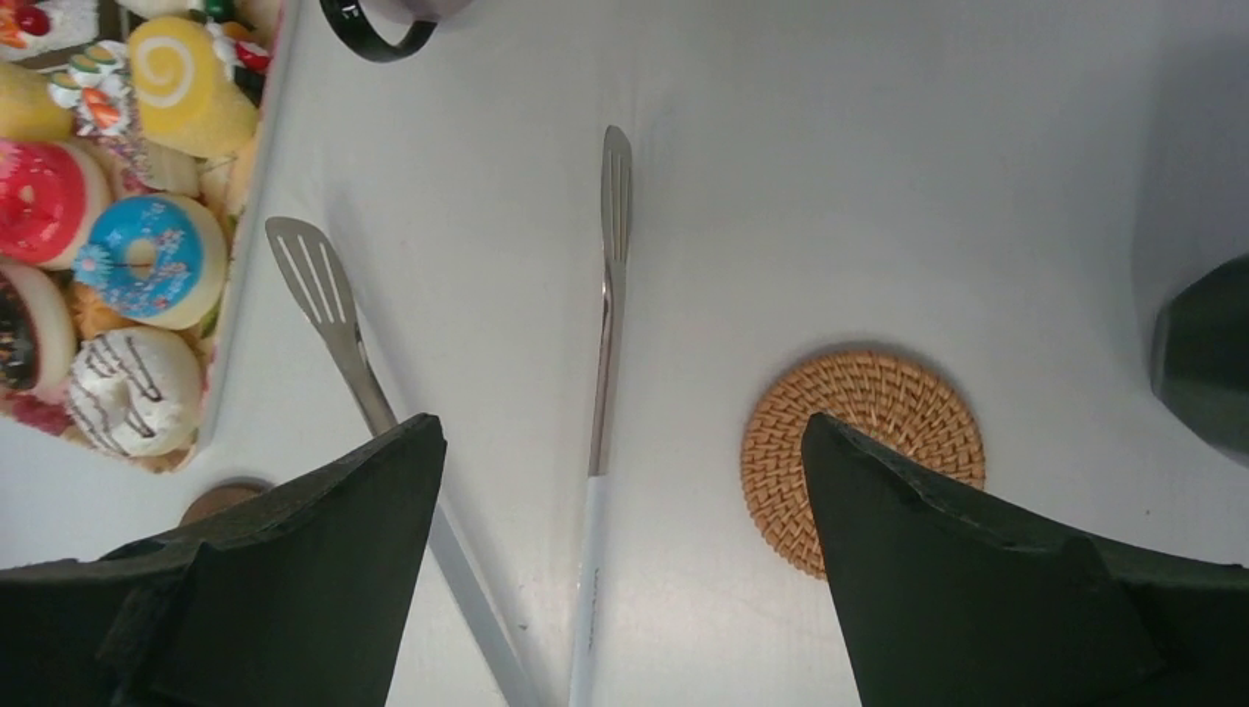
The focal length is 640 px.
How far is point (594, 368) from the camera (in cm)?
29.4
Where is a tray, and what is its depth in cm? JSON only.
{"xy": [231, 190], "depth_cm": 31.7}
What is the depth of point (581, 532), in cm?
29.8
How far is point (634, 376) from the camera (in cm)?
29.0
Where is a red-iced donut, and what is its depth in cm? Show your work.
Position in the image: (53, 187)
Edge pixels: (55, 143), (55, 268)
Size in pixels = 268 - 143 = 125 px
True size ~ 6.3 cm
Depth = focal length * true size / size in pixels = 640 * 6.3 / 125 = 32.3 cm
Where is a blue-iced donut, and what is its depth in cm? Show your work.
Position in the image: (149, 261)
Edge pixels: (125, 317), (190, 200)
Size in pixels = sqrt((190 - 125)**2 + (317 - 200)**2) = 134 px
True size ~ 6.5 cm
Depth = focal length * true size / size in pixels = 640 * 6.5 / 134 = 31.0 cm
